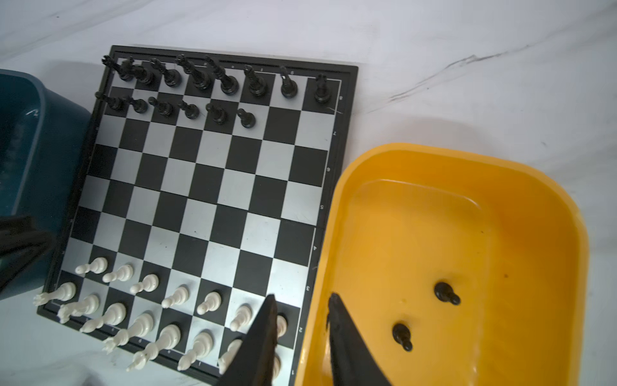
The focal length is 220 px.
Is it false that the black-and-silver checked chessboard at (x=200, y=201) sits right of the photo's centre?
Yes.
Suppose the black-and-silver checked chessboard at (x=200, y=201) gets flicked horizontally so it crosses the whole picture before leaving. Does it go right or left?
Right.
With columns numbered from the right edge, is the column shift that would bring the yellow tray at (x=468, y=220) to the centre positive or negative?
Positive.
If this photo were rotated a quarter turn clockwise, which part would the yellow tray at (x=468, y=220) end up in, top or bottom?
Bottom.
